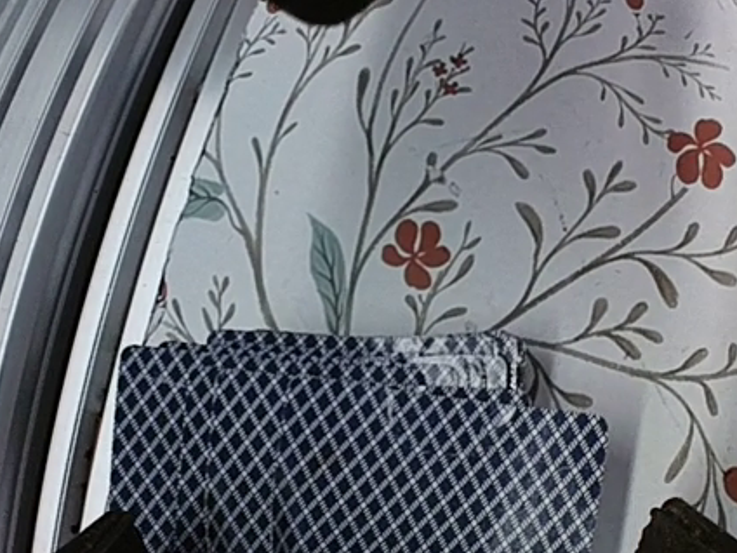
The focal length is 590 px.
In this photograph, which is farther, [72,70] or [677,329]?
[72,70]

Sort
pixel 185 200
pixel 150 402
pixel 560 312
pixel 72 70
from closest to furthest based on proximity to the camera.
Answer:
pixel 150 402
pixel 560 312
pixel 185 200
pixel 72 70

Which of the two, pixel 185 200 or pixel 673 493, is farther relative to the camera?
pixel 185 200

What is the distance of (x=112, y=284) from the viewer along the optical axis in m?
0.171

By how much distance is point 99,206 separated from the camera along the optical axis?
0.176m

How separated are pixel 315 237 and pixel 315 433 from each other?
0.181 ft

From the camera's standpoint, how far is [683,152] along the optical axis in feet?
0.434

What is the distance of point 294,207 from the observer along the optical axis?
0.149m

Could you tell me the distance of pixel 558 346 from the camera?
0.129 metres

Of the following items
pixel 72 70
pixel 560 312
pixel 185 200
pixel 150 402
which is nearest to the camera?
pixel 150 402

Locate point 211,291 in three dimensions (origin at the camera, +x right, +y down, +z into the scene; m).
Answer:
(-0.040, 0.004, 0.148)

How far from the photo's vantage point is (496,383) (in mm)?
109

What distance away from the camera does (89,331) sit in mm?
172

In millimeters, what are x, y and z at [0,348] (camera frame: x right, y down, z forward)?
(-112, 23, 157)

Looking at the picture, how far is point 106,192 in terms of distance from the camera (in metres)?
0.176

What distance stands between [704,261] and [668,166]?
2.6 centimetres

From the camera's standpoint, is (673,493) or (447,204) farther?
(447,204)

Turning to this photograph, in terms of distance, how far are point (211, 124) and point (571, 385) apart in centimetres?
11.7

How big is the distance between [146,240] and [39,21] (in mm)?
107

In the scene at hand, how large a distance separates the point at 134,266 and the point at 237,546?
0.094m

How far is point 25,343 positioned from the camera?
161 millimetres

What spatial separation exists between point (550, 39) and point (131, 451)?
143 millimetres

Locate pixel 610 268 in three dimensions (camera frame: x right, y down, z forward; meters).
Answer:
(0.056, -0.001, 0.130)
